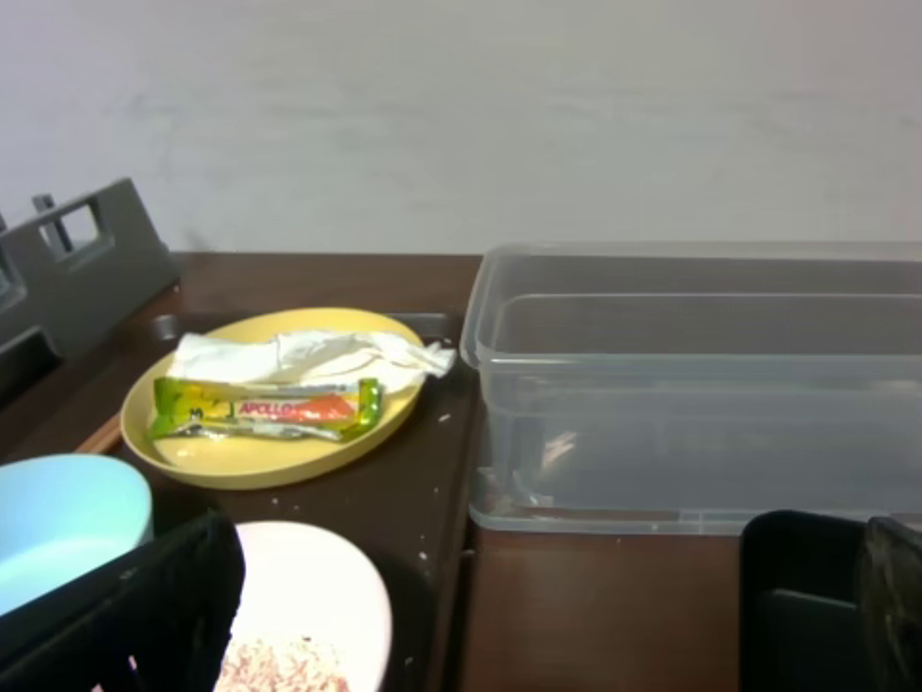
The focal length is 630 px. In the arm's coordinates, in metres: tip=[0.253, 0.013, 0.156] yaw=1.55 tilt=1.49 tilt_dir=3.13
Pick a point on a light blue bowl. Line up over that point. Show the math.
Light blue bowl: at (48, 516)
Spot straight below the gripper: below the picture
Offset right in the picture ~ -0.244 m
Offset up in the picture ~ 0.150 m
Picture right, in the arm's axes = (cos(yaw), sin(yaw)) = (cos(1.55), sin(1.55)) = (0.021, 1.000)
Picture up, in the arm's axes = (-sin(yaw), cos(yaw)) = (-1.000, 0.021)
Move = offset right * picture right + offset up * picture up = -0.244 * (0.021, 1.000) + 0.150 * (-1.000, 0.021) = (-0.155, -0.241) m
New position = tip + move = (0.253, 0.013) + (-0.155, -0.241) = (0.098, -0.228) m
Distance to move = sqrt((-0.155)**2 + (-0.241)**2) = 0.287 m
Lined up before the move (within 0.02 m)? 0.287 >= 0.02, so no
